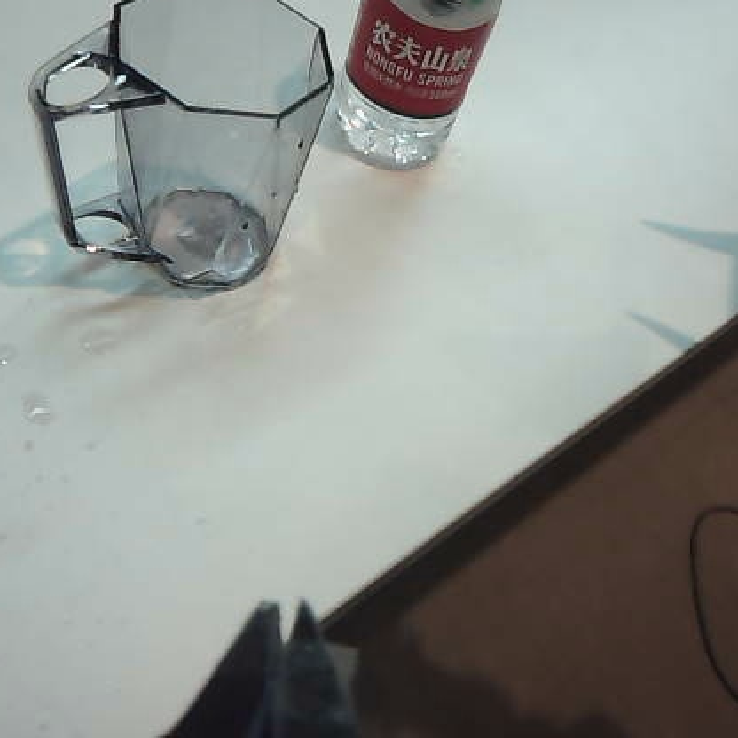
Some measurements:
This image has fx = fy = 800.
**How far does the TCP still need to travel forward to reach the level of the mug?**
about 11in

**Where does the mug sit laterally compared with the fingertips?**
2in left

